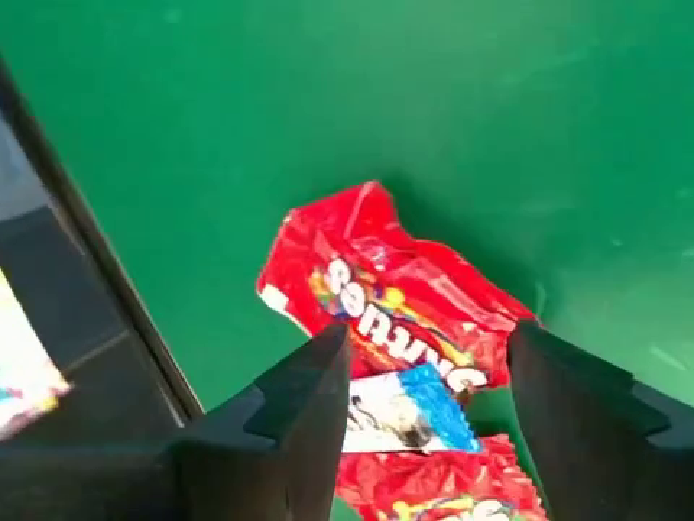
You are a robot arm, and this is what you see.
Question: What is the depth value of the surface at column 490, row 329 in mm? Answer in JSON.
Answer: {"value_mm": 118}

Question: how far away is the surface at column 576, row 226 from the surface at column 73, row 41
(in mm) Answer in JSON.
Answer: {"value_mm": 175}

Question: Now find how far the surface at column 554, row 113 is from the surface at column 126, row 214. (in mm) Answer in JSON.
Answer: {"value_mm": 165}

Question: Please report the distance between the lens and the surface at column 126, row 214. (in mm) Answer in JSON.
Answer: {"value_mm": 197}

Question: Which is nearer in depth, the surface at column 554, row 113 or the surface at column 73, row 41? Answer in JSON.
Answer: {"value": "surface at column 554, row 113"}

